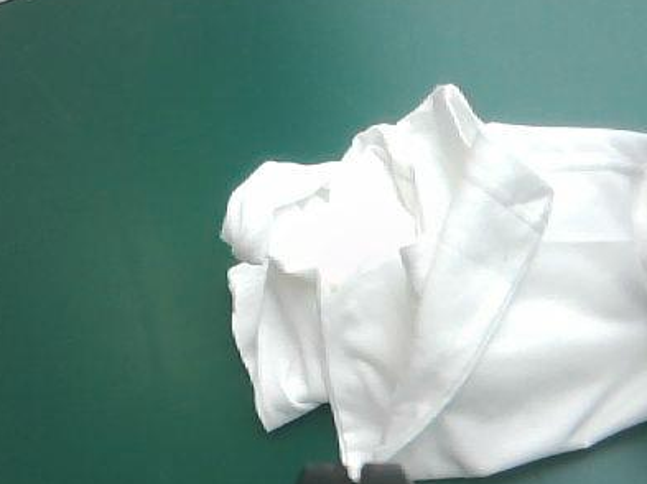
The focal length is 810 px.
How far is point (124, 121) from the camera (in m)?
0.574
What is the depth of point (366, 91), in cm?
53.4
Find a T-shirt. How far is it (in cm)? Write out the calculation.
Location: (488, 348)
Edge pixels: (442, 86), (524, 462)
Apparent size = sqrt((524 - 442)^2 + (462 - 86)^2) = 385 px
Physical size: about 21.0 cm
Distance from the camera = focal length * physical size / apparent size = 810 * 21.0 / 385 = 44.2 cm
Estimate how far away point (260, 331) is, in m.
0.458
